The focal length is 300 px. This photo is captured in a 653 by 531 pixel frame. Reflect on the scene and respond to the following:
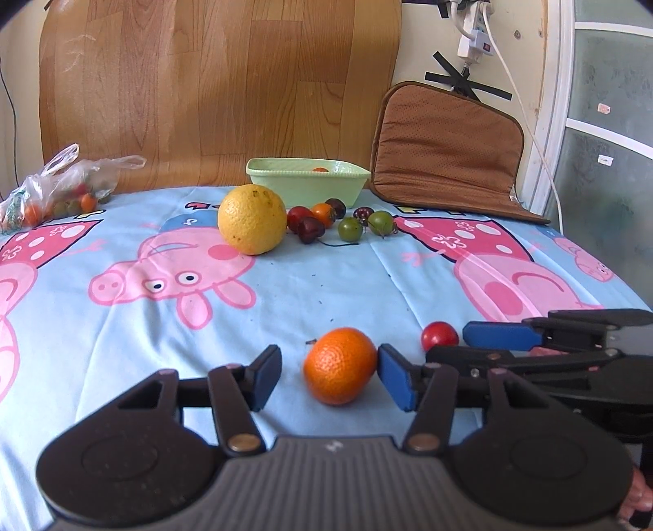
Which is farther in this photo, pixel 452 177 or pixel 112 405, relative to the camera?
pixel 452 177

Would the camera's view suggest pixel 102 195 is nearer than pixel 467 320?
No

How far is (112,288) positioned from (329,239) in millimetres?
219

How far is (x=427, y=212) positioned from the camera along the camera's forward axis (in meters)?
0.446

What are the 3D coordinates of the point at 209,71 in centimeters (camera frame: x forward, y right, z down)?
(40.7, -21.9, -36.8)

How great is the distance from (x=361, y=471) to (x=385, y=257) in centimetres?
25.6

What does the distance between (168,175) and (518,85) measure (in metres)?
0.794

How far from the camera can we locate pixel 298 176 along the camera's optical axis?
0.361m

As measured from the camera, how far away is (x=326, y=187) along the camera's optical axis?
382mm

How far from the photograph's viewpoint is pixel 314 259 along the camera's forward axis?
280mm

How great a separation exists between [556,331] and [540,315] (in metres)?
0.103

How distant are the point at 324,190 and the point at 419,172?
0.930ft

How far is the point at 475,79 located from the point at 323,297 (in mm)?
603

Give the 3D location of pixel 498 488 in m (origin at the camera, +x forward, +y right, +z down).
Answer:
(0.041, 0.031, 0.039)

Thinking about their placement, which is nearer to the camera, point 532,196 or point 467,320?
point 467,320

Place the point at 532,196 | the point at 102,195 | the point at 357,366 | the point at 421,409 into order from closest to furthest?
the point at 421,409 < the point at 357,366 < the point at 102,195 < the point at 532,196

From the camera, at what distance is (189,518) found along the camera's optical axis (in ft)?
0.116

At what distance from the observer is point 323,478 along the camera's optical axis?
48 mm

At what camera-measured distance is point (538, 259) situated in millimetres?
339

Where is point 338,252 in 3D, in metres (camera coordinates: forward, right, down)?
(0.295, 0.004, -0.027)

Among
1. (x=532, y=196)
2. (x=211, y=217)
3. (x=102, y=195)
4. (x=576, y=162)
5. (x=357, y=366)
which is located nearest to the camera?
(x=357, y=366)

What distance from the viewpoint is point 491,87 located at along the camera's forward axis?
50.5cm

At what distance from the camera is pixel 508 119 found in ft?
1.771
